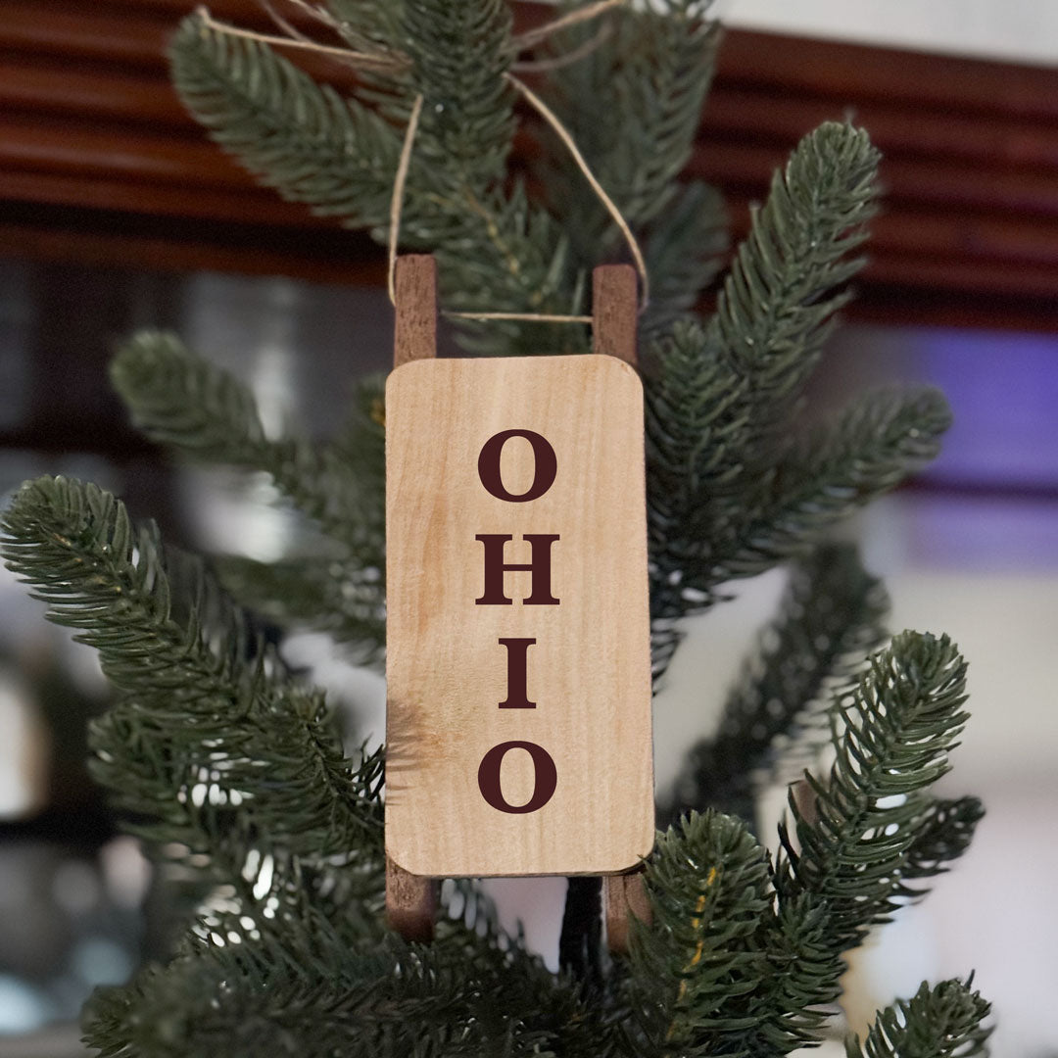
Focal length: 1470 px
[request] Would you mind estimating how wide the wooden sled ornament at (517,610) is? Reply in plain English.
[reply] Probably around 1.9 inches.
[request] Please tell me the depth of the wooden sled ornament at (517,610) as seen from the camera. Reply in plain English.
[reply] Approximately 10.7 inches.
